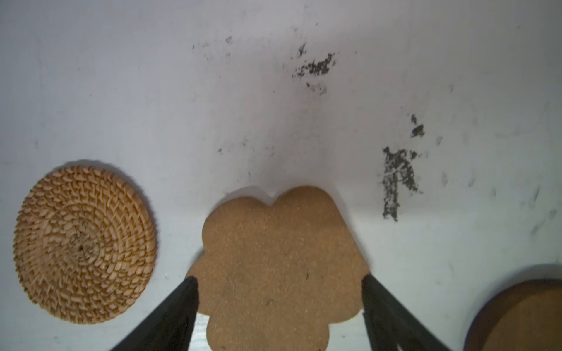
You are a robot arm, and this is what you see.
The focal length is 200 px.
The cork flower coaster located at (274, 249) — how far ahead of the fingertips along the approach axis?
36 mm
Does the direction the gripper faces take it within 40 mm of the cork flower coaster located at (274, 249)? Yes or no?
Yes
